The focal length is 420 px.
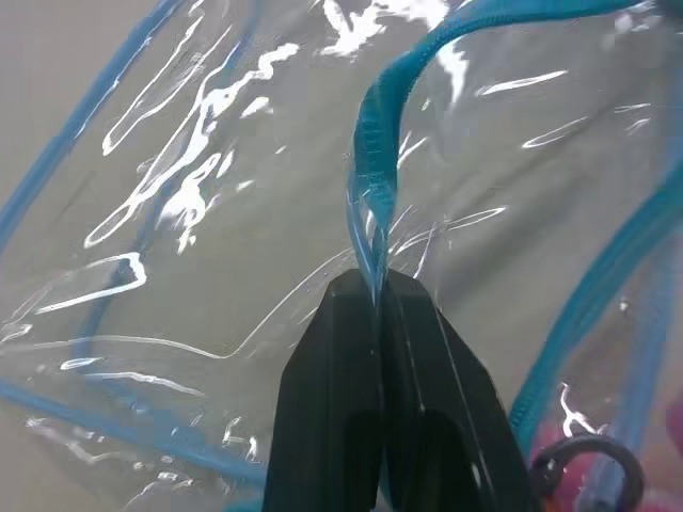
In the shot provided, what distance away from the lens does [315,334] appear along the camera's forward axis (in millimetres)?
70

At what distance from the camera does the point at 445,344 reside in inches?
2.68

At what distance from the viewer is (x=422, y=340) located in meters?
0.067

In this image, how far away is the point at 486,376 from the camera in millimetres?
66

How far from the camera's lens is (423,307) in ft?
0.244
